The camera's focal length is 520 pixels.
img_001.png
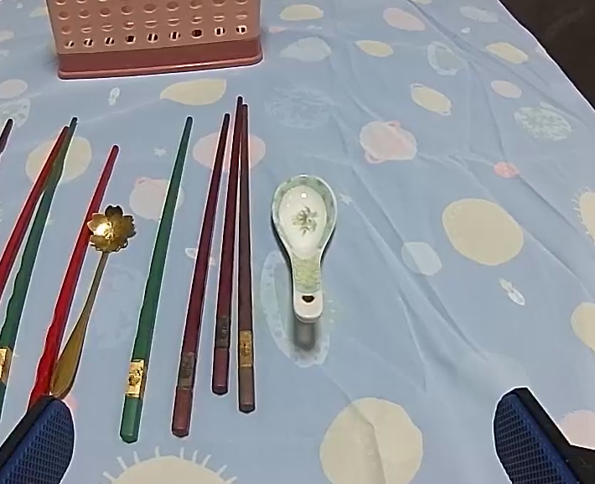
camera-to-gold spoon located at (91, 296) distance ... 10 inches
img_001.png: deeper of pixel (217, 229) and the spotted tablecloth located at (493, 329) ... Pixel (217, 229)
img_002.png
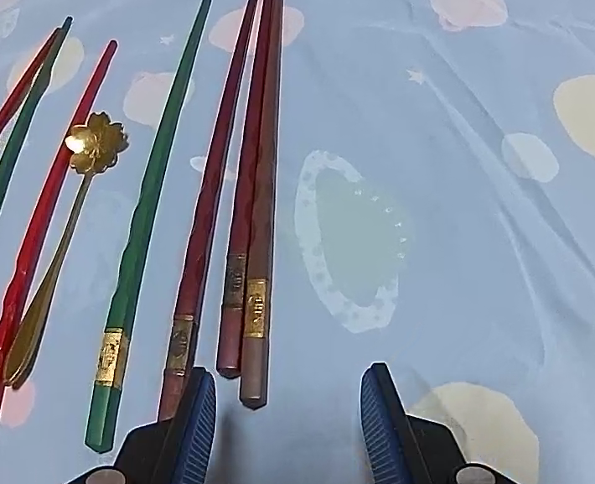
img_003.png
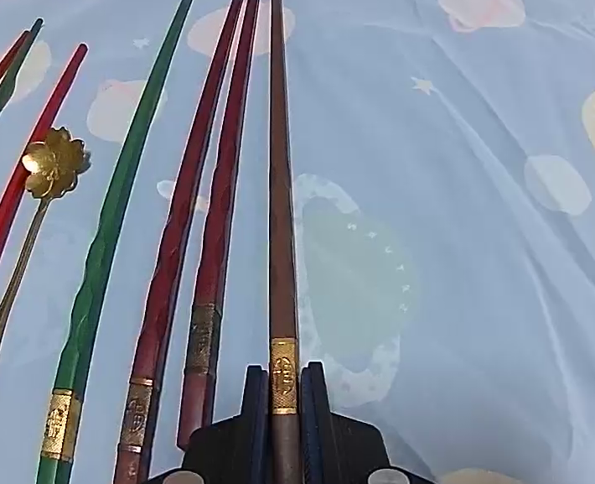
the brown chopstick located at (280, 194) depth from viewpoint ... 6 inches
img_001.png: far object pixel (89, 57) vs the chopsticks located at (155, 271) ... Pixel (89, 57)
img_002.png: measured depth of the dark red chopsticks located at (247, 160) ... 8 inches
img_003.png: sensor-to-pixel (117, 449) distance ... 5 inches
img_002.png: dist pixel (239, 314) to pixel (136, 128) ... 4 inches
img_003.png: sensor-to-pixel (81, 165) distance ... 7 inches
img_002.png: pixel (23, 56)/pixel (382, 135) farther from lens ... Pixel (23, 56)
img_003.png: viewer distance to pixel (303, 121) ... 7 inches
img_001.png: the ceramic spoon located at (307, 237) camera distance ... 11 inches
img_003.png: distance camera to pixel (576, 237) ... 6 inches
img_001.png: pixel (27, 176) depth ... 13 inches
